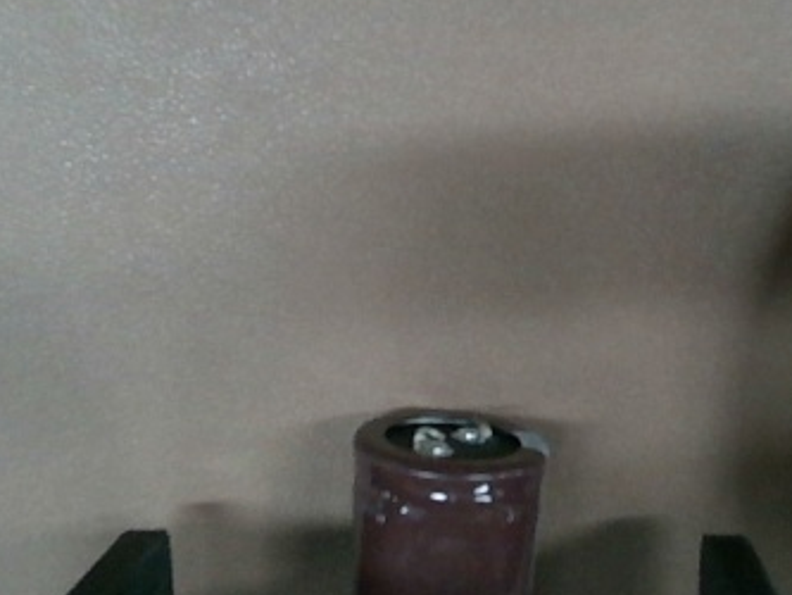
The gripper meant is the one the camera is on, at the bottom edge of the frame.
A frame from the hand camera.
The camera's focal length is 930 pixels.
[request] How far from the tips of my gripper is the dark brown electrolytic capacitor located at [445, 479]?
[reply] approximately 4.4cm
